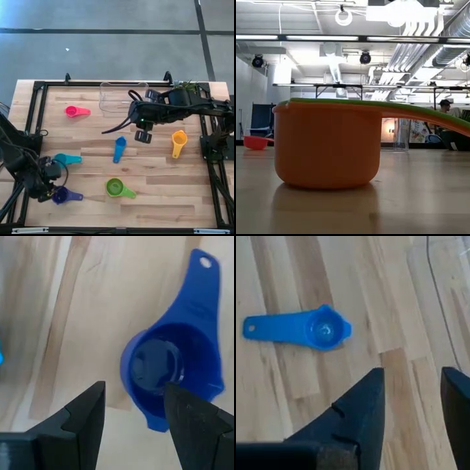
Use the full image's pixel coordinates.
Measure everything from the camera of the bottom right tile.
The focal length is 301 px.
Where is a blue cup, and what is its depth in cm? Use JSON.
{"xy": [304, 331], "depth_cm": 38.0}
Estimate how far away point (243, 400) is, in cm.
37.3
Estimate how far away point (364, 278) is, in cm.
43.3
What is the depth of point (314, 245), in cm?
42.1
